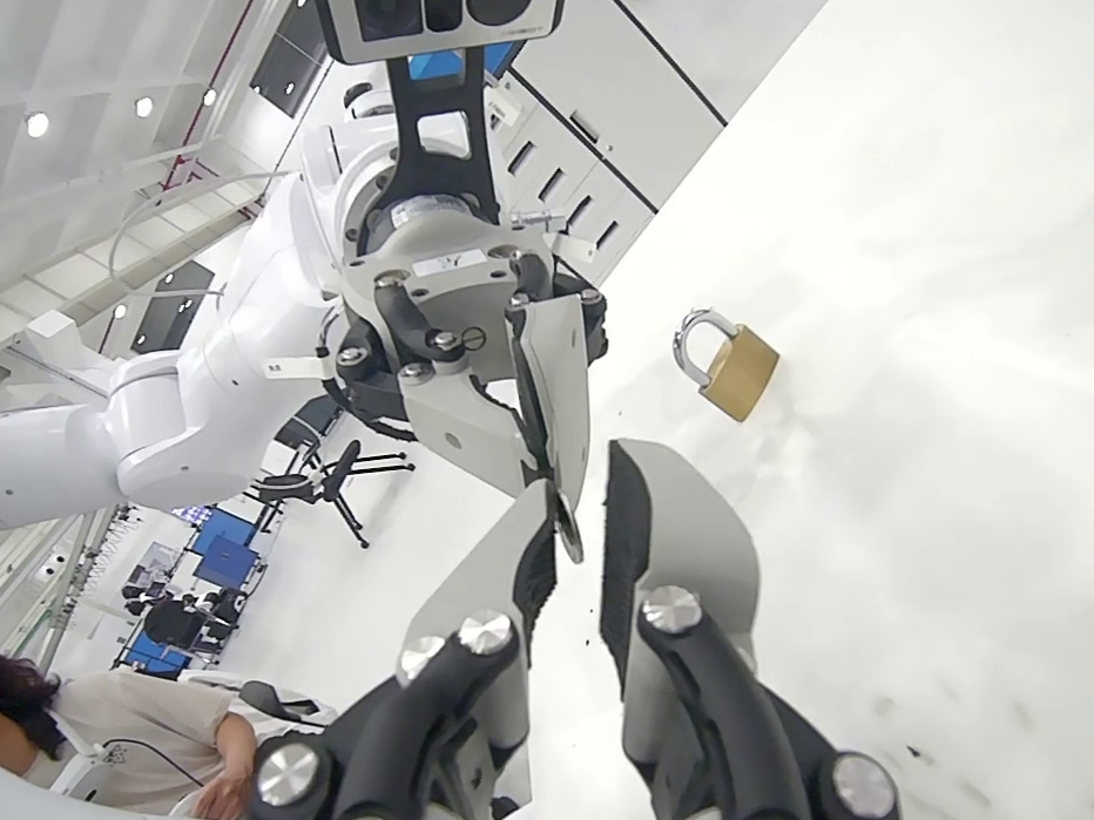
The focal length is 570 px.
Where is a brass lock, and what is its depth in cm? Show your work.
Pixel: (737, 367)
Edge pixels: (698, 392), (745, 326)
Span in pixels = √((745 - 698)² + (392 - 326)²) = 81 px
True span ≈ 4.2 cm
Depth = focal length · true span / span in pixels = 570 · 4.2 / 81 = 29.6 cm
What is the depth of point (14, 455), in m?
0.36
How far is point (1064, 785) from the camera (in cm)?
13.4
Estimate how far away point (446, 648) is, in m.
0.09
